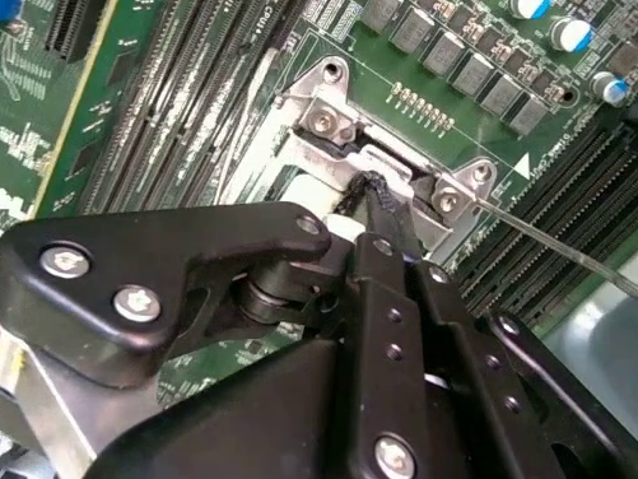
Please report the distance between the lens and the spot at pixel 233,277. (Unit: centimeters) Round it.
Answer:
About 11 centimeters from the camera.
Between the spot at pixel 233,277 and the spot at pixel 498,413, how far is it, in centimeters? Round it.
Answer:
approx 6 centimeters
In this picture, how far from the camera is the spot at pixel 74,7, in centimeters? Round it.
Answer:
Somewhere near 14 centimeters.
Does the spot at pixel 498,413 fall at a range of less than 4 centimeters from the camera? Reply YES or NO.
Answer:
NO
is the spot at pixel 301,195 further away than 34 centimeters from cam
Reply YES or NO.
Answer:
NO
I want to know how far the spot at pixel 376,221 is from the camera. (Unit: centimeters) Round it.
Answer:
Approximately 14 centimeters.
